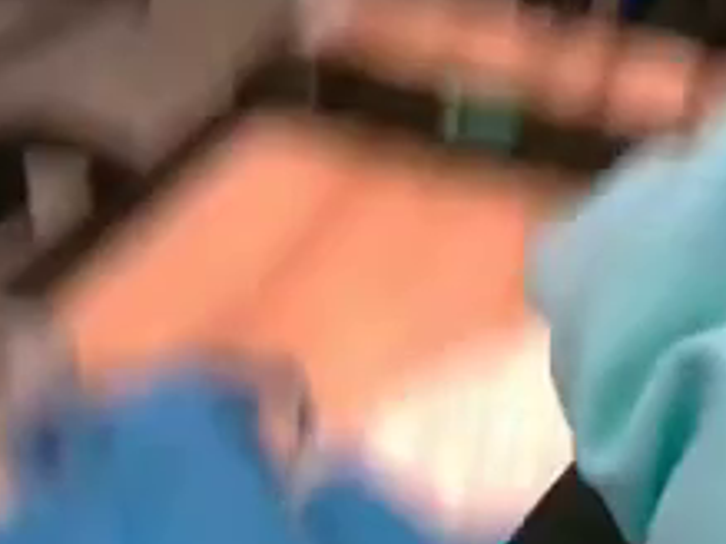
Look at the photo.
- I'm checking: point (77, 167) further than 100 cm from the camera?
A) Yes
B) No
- B
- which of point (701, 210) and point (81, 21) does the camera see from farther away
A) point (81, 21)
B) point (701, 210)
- A
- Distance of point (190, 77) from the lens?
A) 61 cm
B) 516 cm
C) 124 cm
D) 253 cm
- D
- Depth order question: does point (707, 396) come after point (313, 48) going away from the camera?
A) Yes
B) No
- B
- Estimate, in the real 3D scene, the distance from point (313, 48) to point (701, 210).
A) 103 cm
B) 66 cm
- B
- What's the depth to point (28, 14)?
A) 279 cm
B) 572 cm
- A
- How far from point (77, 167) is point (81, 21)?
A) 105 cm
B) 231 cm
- B
